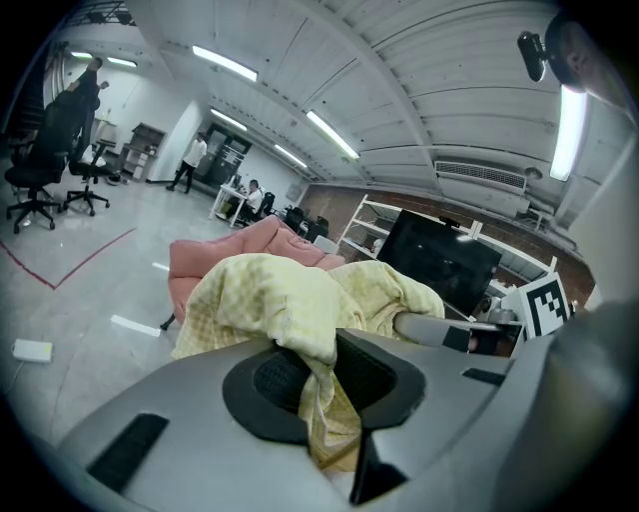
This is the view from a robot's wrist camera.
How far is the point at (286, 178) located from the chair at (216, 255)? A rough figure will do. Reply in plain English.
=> The distance is about 5.3 m.
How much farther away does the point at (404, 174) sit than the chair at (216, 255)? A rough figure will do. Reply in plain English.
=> That's about 2.1 m.
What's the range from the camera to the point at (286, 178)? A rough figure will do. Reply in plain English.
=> I'd say 5.1 m.
